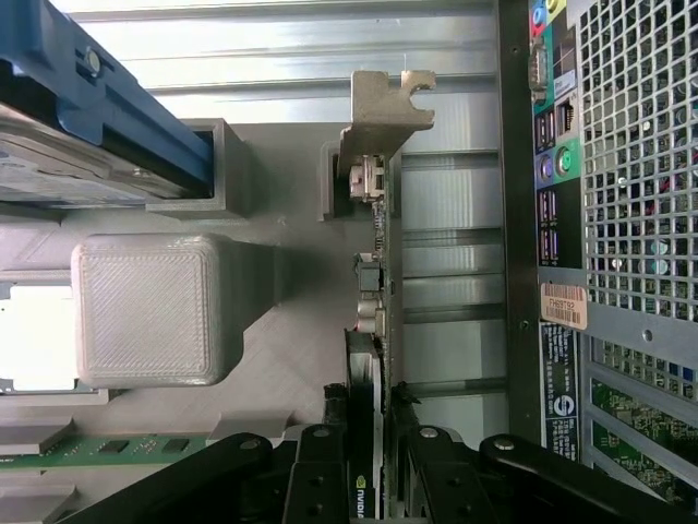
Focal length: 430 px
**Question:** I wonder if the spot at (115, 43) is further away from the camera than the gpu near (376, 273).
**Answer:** yes

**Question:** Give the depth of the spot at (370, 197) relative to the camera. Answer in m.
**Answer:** 0.13 metres

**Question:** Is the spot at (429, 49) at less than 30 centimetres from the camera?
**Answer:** yes

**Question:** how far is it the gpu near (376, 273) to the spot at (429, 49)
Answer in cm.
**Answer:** 14 centimetres

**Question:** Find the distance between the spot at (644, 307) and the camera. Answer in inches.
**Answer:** 5 inches

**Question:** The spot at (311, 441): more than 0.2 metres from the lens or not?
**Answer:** no

